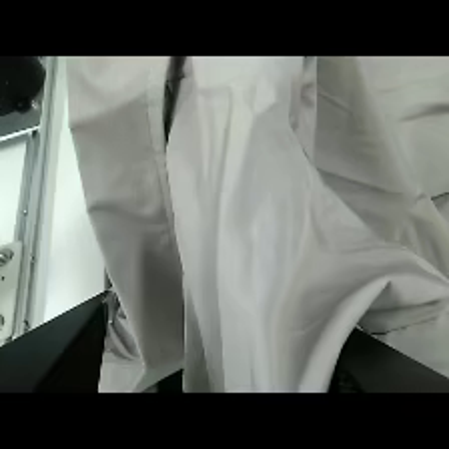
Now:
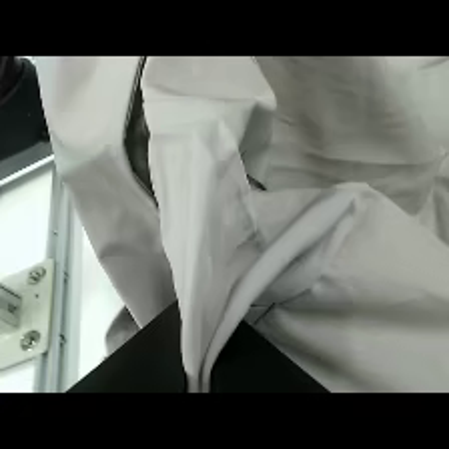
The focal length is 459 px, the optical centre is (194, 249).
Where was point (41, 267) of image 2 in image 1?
[8, 249]
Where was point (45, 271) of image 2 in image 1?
[12, 253]
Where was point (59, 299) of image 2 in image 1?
[25, 284]
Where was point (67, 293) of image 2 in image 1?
[34, 279]
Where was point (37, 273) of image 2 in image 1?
[4, 255]
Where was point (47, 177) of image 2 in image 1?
[19, 149]
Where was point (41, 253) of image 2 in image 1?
[8, 232]
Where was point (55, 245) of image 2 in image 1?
[24, 226]
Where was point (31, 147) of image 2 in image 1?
[3, 115]
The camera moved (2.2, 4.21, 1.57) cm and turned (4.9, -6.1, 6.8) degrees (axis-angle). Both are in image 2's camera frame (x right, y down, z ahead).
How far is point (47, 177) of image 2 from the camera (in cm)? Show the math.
Match in image 1: (19, 149)
Lens distortion: small
Corrected for the turn = (19, 149) rotated by (-4.9, 6.1, -6.8) degrees = (67, 210)
Disparity in y = 210 - 177 = 33 px
Pixels from centre = 210 - 249 = -39 px
Depth = (focal length * move down - pixels from centre * move ahead) / disparity = (459 * 4.21 - (-39) * 1.57) / 33 = (1932.39 - (-61.23)) / 33 = 1993.62 / 33 = 60.4 cm
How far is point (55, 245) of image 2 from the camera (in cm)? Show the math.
Match in image 1: (24, 226)
Lens distortion: small
Corrected for the turn = (24, 226) rotated by (-4.9, 6.1, -6.8) degrees = (78, 282)
Disparity in y = 282 - 245 = 37 px
Pixels from centre = 282 - 249 = 33 px
Depth = (focal length * move down - pixels from centre * move ahead) / disparity = (459 * 4.21 - 33 * 1.57) / 37 = (1932.39 - 51.81) / 37 = 1880.58 / 37 = 50.8 cm
